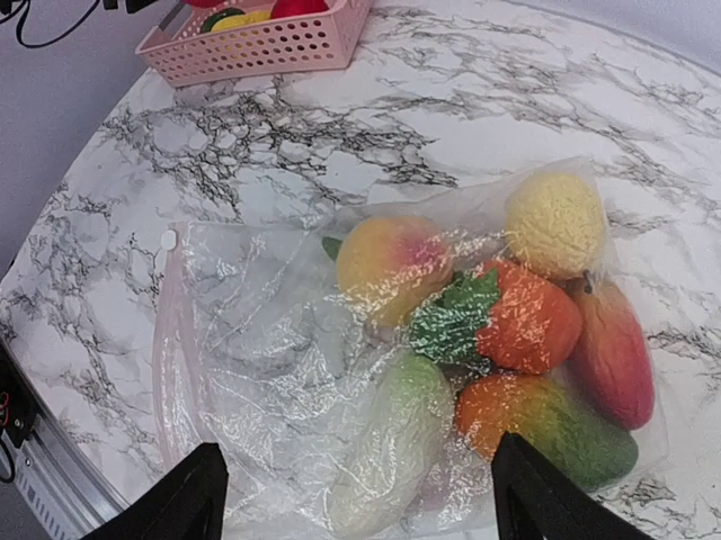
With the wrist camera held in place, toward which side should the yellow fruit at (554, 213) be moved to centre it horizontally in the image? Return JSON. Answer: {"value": "left"}
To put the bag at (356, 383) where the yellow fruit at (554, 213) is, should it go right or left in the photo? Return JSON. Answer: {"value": "right"}
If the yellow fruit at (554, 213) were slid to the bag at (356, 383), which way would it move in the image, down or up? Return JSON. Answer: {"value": "down"}
